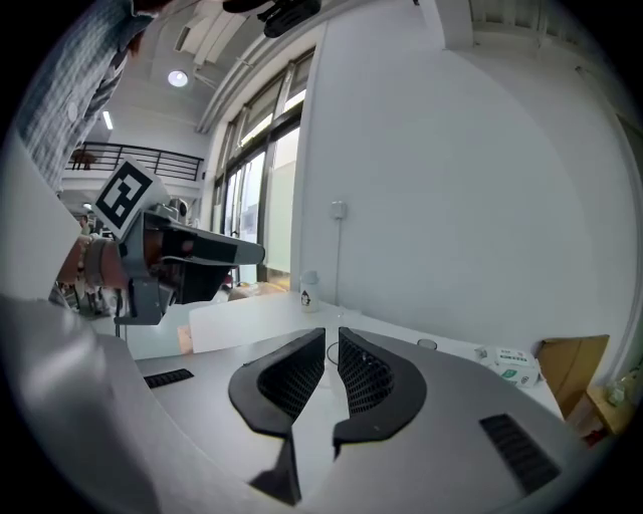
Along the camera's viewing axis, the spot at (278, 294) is 87.1 cm out.
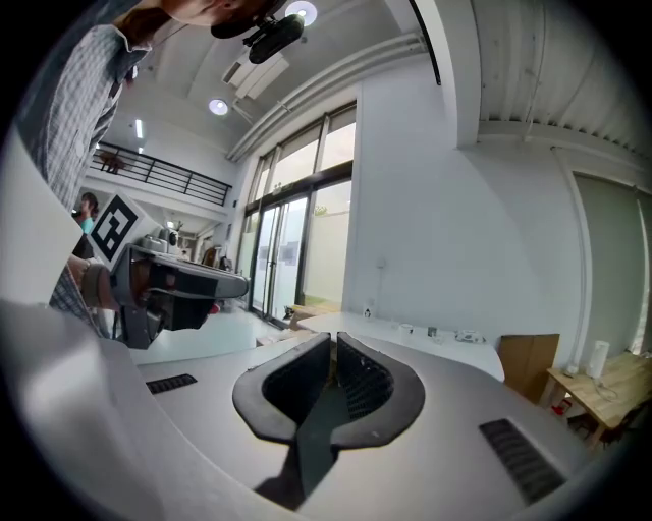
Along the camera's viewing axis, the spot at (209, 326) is 210.1 cm out.
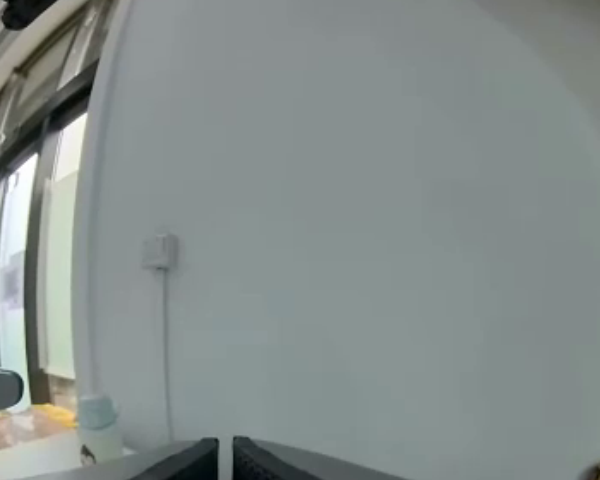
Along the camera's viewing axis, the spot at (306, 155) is 60.0 cm out.
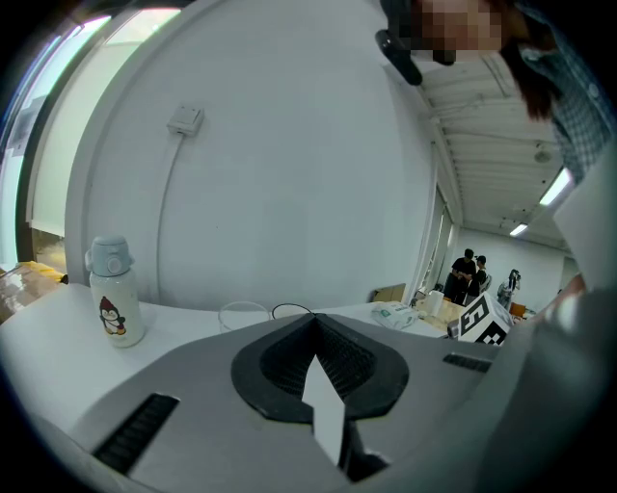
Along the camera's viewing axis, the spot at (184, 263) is 35.3 cm out.
